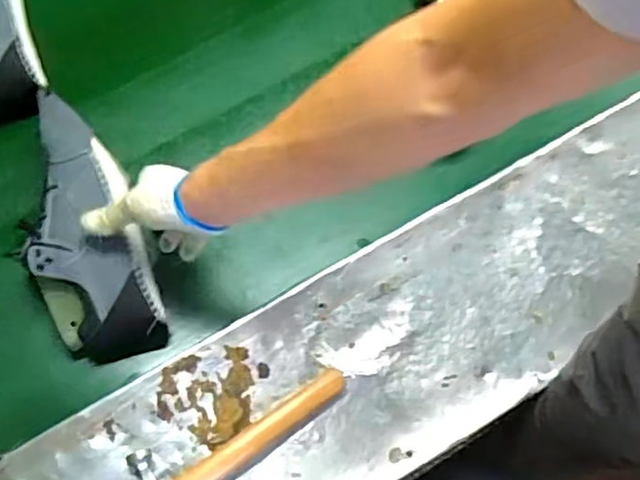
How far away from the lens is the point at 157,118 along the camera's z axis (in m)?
0.834

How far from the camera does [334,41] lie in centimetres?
89.3

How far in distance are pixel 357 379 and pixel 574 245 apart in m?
0.288

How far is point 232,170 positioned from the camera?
0.538 meters

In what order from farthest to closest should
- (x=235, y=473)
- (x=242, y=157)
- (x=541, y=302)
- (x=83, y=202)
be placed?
1. (x=541, y=302)
2. (x=83, y=202)
3. (x=235, y=473)
4. (x=242, y=157)

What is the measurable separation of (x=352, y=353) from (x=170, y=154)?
34.9 centimetres

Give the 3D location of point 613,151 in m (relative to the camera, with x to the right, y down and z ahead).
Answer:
(0.328, -0.094, 0.823)

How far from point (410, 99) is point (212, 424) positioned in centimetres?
37.6

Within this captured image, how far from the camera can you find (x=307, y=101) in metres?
0.500

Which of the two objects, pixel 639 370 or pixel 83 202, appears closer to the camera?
pixel 639 370

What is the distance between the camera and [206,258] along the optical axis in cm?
75.8

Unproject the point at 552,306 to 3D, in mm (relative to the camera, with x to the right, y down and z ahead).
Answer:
(249, 77, 748)

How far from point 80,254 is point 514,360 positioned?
47.9cm

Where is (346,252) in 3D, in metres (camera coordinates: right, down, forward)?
(0.029, 0.018, 0.784)

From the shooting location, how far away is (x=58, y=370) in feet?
2.262

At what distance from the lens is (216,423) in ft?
2.086

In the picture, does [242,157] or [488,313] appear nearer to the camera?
[242,157]

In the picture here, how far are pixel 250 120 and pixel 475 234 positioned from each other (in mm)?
316

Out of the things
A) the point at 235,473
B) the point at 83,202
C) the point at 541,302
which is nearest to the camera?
the point at 235,473

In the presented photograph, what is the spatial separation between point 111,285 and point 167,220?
104 millimetres

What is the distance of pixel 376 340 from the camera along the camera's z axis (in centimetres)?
70.1

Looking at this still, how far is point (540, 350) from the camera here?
0.726 m

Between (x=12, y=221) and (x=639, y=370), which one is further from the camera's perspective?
(x=12, y=221)
